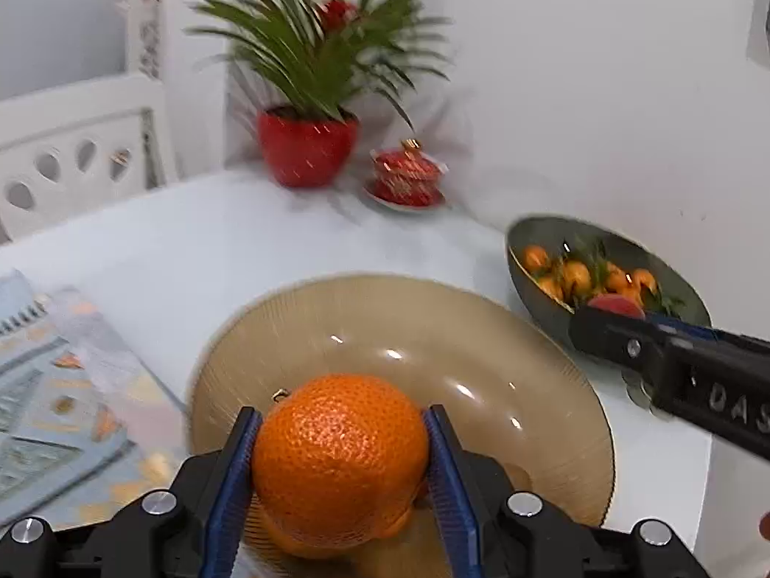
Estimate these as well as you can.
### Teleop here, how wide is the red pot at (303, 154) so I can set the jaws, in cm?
Something like 13.4 centimetres.

